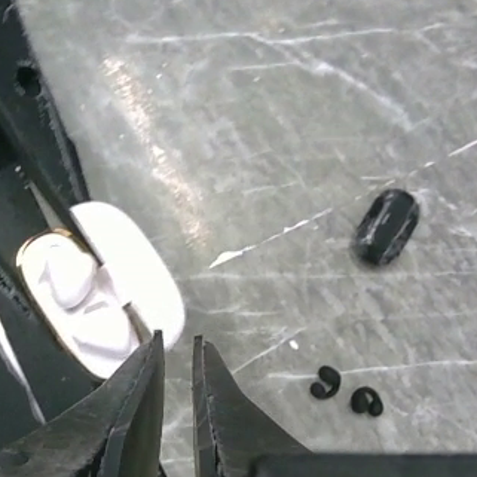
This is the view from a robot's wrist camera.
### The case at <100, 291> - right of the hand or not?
No.

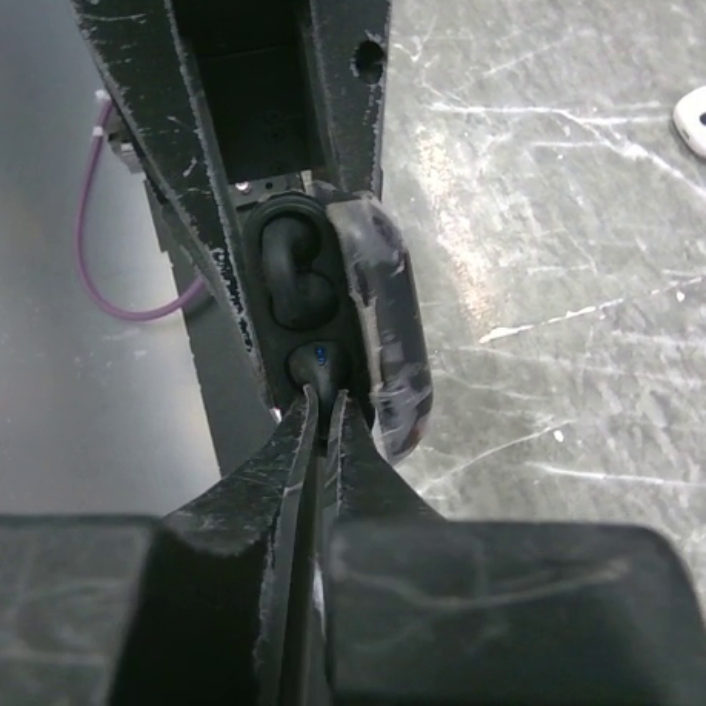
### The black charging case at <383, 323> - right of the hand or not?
Yes.

